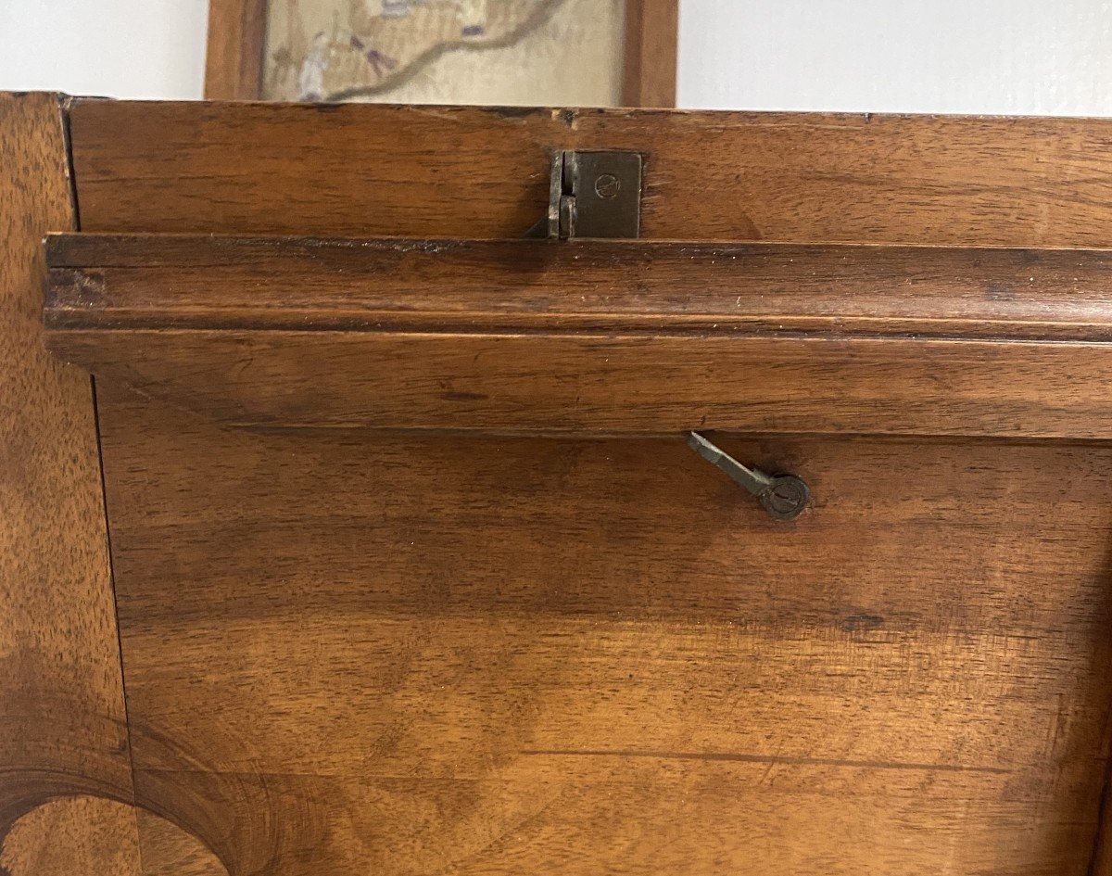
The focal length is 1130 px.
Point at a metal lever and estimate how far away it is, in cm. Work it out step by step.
Location: (757, 481)
Edge pixels: (688, 438), (802, 508)
Size in the image = √((802 − 688)² + (508 − 438)²) = 134 px
Physical size ≈ 3.5 cm
Distance from the camera = focal length × physical size / size in the image = 1130 × 3.5 / 134 = 29.5 cm
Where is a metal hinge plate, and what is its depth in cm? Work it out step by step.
Location: (595, 195)
Edge pixels: (549, 208), (639, 183)
Size in the image = √((639 − 549)² + (208 − 183)²) = 93 px
Physical size ≈ 2.3 cm
Distance from the camera = focal length × physical size / size in the image = 1130 × 2.3 / 93 = 27.9 cm
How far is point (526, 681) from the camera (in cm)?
31.1
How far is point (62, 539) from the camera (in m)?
0.30
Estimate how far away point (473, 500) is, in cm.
30.2
